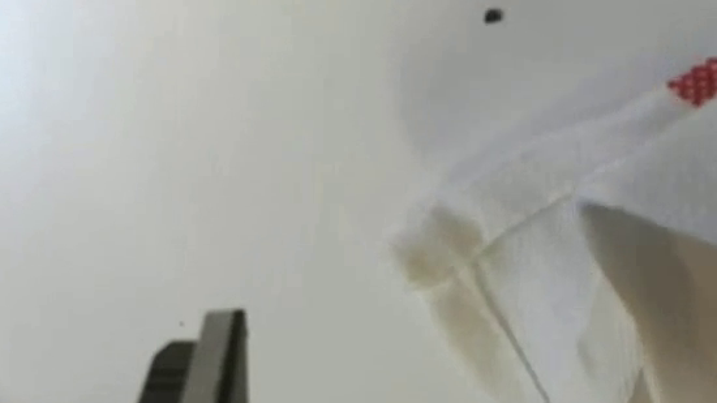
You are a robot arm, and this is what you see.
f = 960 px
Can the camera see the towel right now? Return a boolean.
True

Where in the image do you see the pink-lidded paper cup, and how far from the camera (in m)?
No pink-lidded paper cup in view

